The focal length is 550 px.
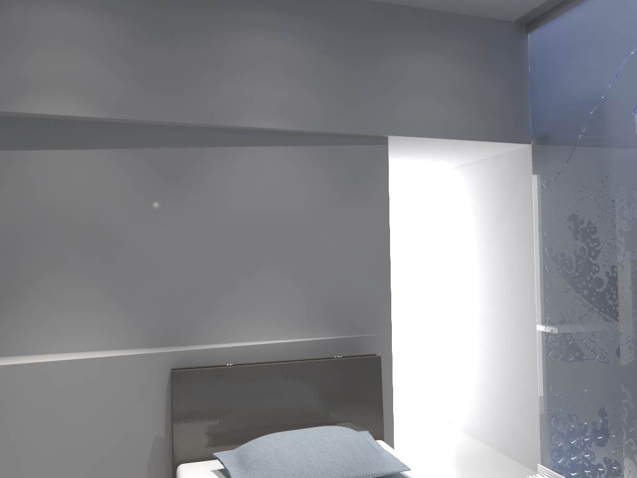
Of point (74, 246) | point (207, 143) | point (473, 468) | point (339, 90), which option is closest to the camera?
point (74, 246)

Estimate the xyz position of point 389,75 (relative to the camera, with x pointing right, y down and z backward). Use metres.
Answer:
(0.40, -0.91, -3.09)

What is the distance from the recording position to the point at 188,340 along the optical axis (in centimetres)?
274

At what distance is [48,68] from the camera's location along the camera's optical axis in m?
2.52

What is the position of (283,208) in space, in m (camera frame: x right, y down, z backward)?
(-0.18, -0.16, -2.91)

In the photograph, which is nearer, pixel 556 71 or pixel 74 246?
pixel 74 246

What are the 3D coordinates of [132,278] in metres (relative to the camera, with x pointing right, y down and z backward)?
(-0.90, 0.19, -2.68)

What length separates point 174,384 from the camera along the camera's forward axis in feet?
8.21

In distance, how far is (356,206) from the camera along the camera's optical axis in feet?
9.94

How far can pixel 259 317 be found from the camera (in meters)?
2.85

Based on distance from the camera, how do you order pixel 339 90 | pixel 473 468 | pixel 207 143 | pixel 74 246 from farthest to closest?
pixel 473 468
pixel 339 90
pixel 207 143
pixel 74 246

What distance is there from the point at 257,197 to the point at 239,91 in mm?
543

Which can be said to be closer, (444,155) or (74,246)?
(74,246)

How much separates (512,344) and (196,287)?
6.84 ft

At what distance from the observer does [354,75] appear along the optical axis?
3015 millimetres

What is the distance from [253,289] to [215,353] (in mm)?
383

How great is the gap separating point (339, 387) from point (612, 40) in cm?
221

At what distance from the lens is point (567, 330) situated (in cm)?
307

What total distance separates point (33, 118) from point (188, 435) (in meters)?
1.63

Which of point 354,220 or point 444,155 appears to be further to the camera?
point 444,155

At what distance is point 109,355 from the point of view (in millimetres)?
2509

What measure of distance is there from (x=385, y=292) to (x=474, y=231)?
1.24m

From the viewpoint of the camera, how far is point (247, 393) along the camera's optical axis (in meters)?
2.60
